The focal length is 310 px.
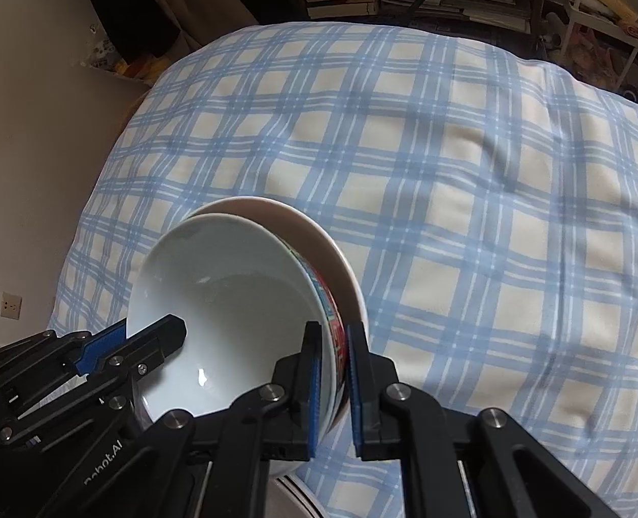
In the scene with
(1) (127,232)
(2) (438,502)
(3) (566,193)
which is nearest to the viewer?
(2) (438,502)

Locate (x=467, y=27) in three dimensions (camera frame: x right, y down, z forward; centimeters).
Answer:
(41.5, -65.9, 63.4)

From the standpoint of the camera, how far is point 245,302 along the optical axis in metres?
0.146

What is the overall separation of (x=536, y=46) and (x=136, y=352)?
1040mm

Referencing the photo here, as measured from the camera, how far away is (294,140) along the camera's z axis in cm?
23.1

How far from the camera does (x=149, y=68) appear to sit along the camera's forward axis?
753 millimetres

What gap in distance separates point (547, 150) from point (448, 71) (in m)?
0.102

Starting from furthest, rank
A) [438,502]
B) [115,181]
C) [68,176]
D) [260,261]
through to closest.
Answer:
1. [68,176]
2. [115,181]
3. [260,261]
4. [438,502]

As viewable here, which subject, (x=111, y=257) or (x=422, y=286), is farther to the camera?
(x=111, y=257)

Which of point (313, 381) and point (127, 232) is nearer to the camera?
point (313, 381)

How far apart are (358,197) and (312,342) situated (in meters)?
0.122

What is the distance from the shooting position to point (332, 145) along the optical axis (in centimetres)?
21.9

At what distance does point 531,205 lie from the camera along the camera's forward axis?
0.167 m

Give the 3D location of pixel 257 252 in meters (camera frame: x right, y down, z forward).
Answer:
(-0.026, -0.003, 0.131)

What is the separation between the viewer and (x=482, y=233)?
0.172 m

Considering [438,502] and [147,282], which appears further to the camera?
[147,282]

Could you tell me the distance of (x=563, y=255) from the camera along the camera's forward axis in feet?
0.499

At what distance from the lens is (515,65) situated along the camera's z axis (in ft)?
0.635

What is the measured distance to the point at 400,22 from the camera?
63.4 centimetres

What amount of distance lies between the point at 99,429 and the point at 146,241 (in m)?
0.210

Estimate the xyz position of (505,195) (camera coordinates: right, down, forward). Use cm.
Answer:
(12.0, -4.1, 17.3)

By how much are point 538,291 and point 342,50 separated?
0.257m

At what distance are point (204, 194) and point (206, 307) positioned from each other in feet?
0.428
